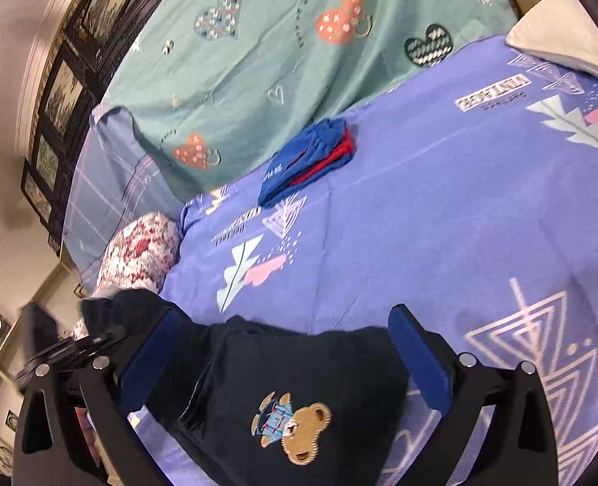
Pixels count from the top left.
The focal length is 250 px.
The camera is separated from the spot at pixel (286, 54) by 19 inches.
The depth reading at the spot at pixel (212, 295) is 18 inches.
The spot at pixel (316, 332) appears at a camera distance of 10 inches.
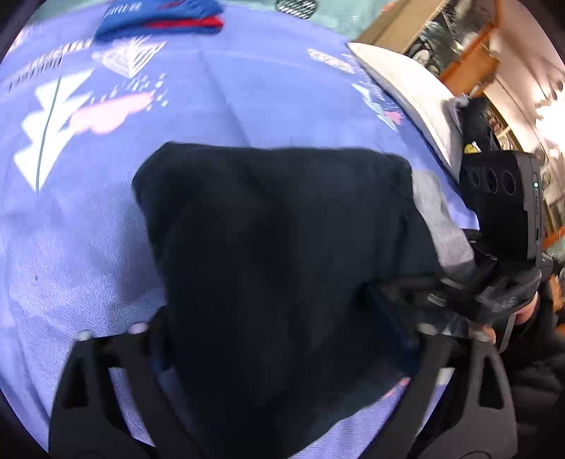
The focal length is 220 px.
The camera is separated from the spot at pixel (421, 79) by 18 inches.
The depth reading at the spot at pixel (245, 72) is 9 inches.
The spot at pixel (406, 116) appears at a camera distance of 20 inches.
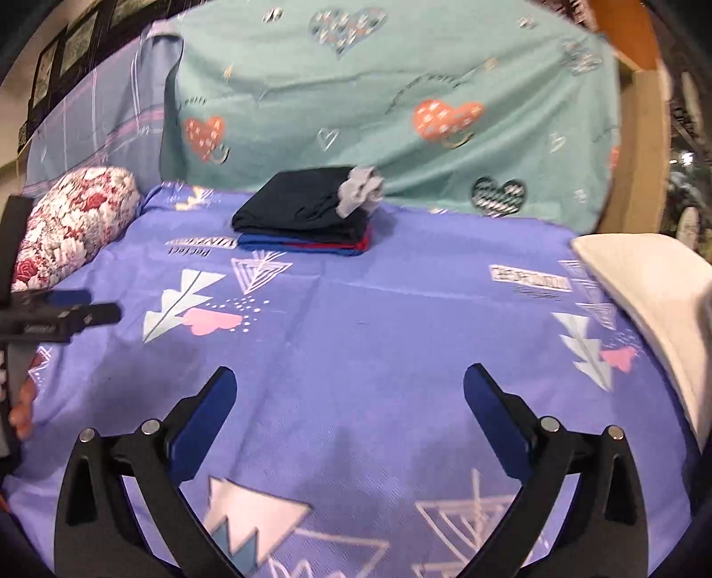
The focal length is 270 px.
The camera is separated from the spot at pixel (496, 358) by 11 inches.
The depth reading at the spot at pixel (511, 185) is 22 inches.
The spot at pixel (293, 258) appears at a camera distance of 17 inches.
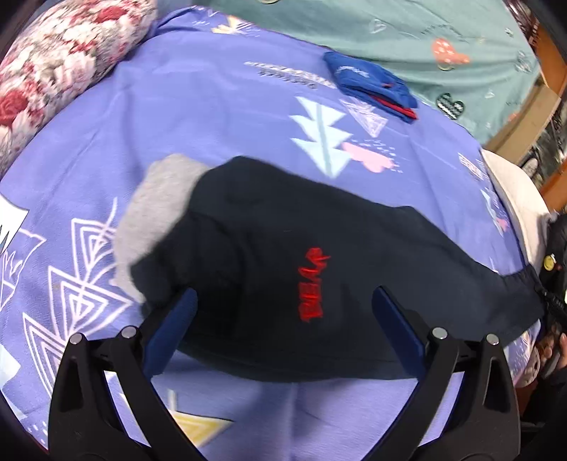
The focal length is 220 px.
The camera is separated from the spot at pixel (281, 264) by 6 inches.
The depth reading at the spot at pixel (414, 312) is 3 inches.
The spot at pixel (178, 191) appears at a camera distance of 5 inches.
